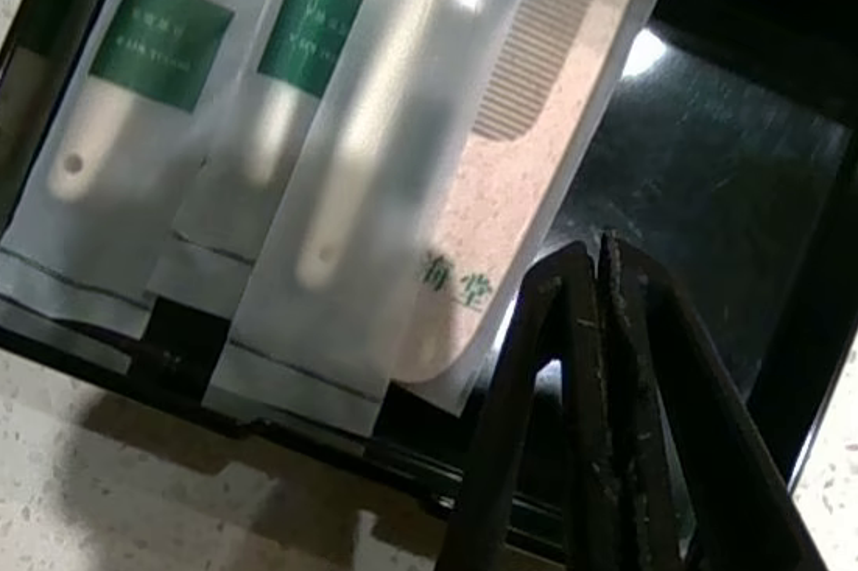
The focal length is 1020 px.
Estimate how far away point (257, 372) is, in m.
0.25
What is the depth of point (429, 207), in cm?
26.0
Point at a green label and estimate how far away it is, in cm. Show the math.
Location: (170, 25)
Edges: (113, 21), (212, 63)
Span in the image = sqrt((212 - 113)^2 + (63 - 21)^2) = 108 px
Real span ≈ 2.5 cm
Depth = focal length * real span / span in the image = 1020 * 2.5 / 108 = 23.6 cm
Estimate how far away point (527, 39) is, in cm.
26.4
